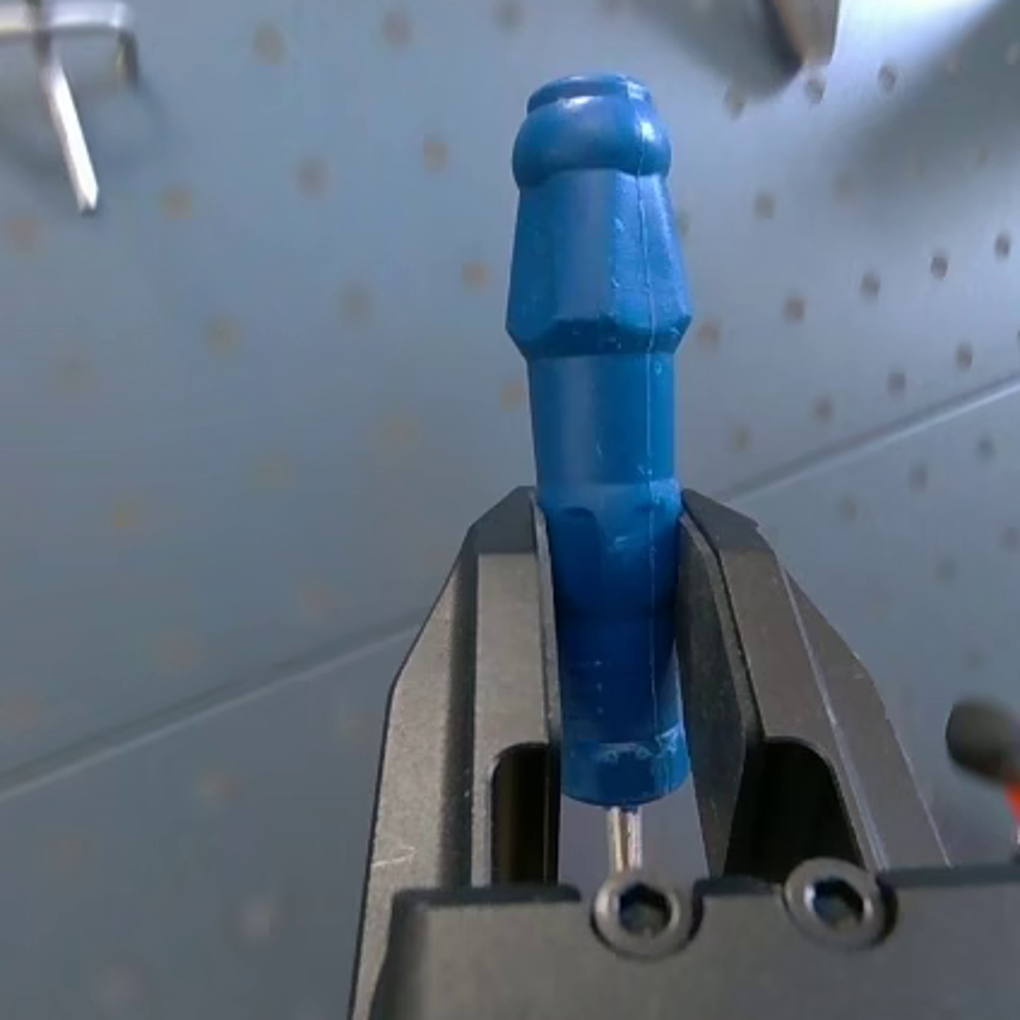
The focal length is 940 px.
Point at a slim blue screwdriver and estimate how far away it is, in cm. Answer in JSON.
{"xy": [607, 417], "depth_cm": 11.6}
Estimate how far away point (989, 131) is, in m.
0.273
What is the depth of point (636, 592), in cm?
11.9
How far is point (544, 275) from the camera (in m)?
0.115
